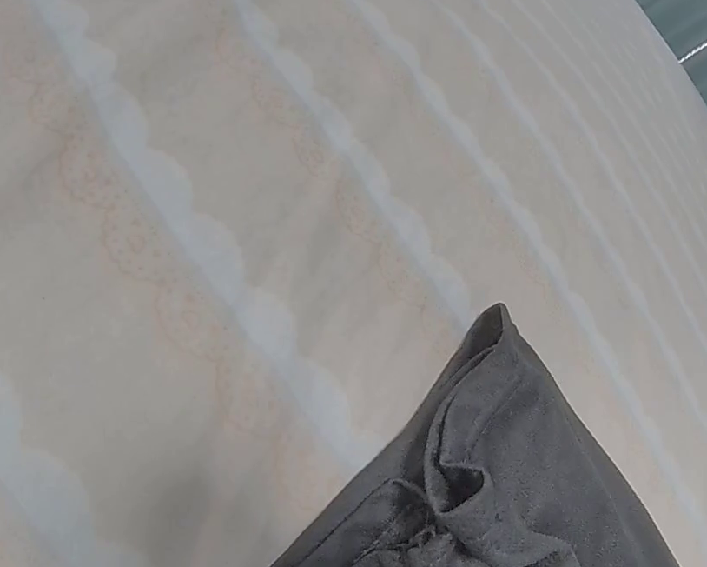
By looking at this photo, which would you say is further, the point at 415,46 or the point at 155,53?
the point at 415,46

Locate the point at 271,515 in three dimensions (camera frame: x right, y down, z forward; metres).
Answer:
(-0.025, 0.062, 0.115)

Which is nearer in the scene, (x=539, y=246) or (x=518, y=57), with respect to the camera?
(x=539, y=246)

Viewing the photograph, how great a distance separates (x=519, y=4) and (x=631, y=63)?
0.294 meters

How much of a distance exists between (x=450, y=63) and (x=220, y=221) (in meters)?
0.192

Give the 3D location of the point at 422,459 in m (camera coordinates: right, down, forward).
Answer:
(0.022, 0.058, 0.142)

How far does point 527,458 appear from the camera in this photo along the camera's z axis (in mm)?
158

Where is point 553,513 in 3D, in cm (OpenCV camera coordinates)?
(7.8, 8.9, 15.0)

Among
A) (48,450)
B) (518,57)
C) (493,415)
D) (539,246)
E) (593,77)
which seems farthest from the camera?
(593,77)

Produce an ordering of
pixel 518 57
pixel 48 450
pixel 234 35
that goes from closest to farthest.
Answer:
pixel 48 450
pixel 234 35
pixel 518 57

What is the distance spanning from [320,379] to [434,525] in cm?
6.0

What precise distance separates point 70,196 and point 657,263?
0.368m

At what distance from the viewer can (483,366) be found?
166 millimetres

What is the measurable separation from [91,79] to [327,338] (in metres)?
0.125

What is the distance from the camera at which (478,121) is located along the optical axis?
256 millimetres

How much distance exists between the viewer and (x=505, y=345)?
0.174 m

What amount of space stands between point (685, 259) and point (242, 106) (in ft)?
1.286

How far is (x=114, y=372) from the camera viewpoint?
0.380 ft

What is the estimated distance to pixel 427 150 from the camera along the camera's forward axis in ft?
0.722

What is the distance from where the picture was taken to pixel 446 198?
0.211m

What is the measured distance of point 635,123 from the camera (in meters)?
0.435

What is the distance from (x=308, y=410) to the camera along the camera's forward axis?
0.444 feet

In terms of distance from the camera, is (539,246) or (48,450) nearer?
(48,450)
